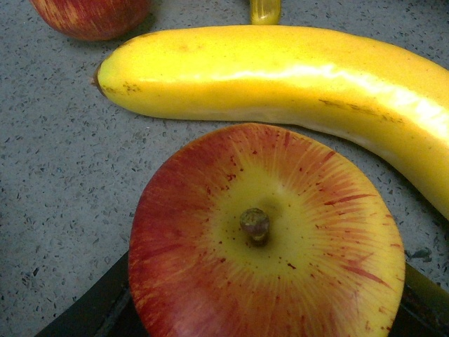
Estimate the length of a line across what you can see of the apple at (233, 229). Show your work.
True span: about 6.2 cm
Opposite edges: (131, 229), (397, 229)
Apparent span = 397 - 131 = 266 px
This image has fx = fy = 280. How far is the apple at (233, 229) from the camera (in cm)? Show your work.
Distance from the camera = focal length * true span / apparent span = 280 * 6.2 / 266 = 6.5 cm
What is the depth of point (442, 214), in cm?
11.0
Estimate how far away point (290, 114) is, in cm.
11.9
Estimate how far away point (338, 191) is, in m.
0.068
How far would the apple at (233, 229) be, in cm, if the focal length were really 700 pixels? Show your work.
Distance from the camera = focal length * true span / apparent span = 700 * 6.2 / 266 = 16.3 cm
